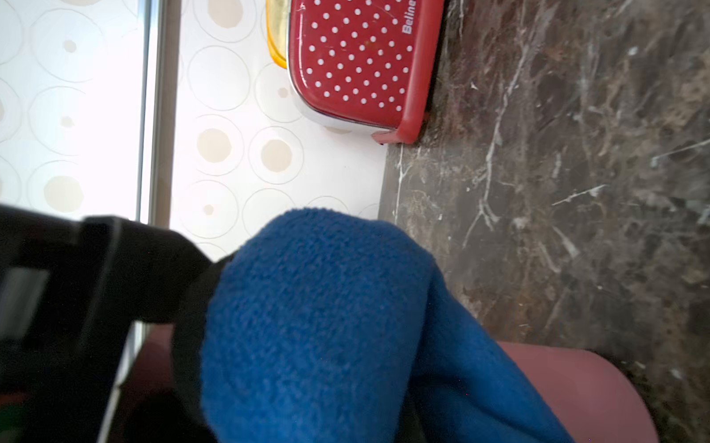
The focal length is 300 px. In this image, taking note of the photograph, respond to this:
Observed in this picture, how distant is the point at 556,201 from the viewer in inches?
7.81

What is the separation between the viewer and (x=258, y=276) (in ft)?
0.202

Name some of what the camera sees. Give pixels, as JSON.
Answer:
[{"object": "blue cloth", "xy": [329, 333]}]

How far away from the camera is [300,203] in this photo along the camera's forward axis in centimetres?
60.2

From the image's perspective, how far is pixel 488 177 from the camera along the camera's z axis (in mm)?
270

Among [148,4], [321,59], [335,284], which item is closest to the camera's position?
[335,284]

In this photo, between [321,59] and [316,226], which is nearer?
[316,226]

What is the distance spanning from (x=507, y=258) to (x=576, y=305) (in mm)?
62

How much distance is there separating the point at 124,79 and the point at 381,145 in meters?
0.466

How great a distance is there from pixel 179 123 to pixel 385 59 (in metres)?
0.390

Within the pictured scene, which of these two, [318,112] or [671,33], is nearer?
[671,33]

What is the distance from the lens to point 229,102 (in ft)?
1.784

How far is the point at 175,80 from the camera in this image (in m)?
0.518

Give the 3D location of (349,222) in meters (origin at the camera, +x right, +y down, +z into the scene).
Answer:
(-0.001, 0.000, 0.071)

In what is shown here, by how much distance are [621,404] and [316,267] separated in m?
0.164

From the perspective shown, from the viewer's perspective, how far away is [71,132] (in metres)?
0.496

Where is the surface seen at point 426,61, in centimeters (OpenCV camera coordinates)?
(9.1, -18.9, 36.7)

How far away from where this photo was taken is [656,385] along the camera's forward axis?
14.0 centimetres
